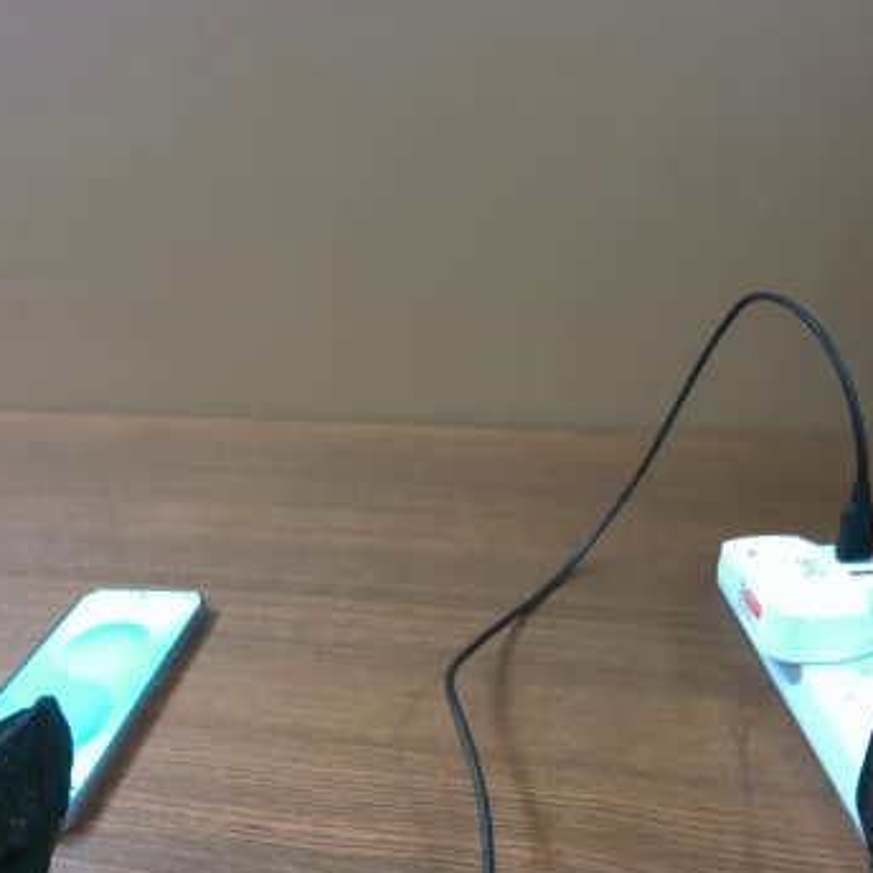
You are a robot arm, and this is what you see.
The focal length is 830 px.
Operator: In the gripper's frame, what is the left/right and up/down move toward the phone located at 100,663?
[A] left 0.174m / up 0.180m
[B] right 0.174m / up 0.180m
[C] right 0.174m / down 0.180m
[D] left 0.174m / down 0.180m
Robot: [D] left 0.174m / down 0.180m
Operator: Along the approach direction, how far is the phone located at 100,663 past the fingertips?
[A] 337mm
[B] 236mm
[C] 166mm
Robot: [B] 236mm
